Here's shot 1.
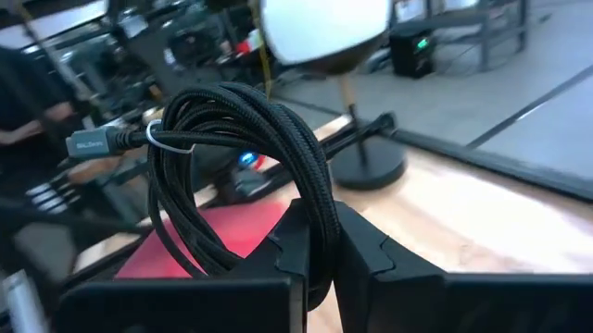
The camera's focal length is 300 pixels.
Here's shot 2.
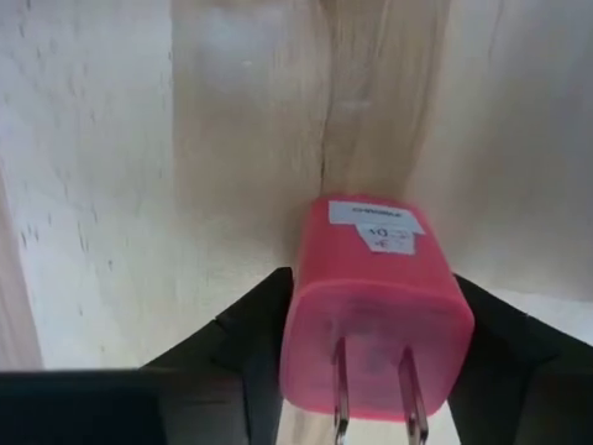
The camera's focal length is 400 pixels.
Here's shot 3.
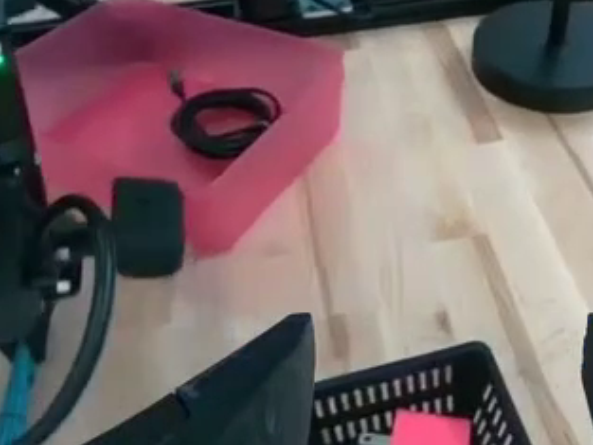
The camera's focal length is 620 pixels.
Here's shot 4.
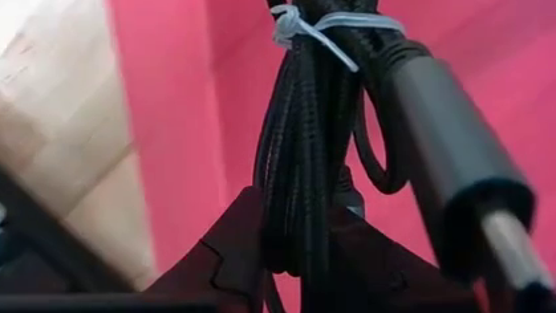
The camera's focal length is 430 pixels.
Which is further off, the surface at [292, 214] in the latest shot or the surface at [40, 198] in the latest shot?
Probably the surface at [40, 198] in the latest shot.

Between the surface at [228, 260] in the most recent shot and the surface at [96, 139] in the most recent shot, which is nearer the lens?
The surface at [228, 260] in the most recent shot is closer.

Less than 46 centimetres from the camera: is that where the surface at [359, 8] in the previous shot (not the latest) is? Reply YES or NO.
NO.

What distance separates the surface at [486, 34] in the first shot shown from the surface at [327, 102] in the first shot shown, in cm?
approx 187 centimetres

